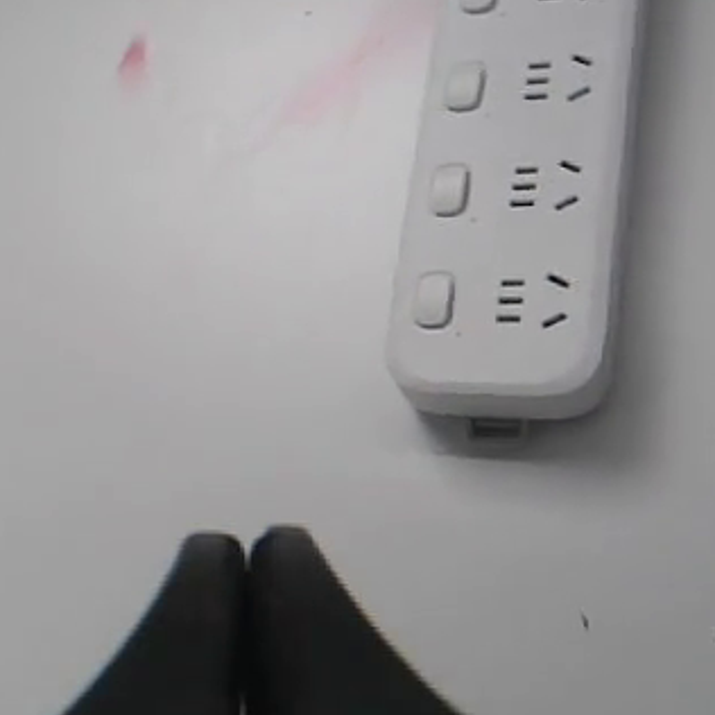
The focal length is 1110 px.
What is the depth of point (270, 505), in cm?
40.3
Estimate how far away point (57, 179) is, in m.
0.508
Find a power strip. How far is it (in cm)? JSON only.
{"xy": [507, 272], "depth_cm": 36.6}
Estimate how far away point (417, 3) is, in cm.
45.8
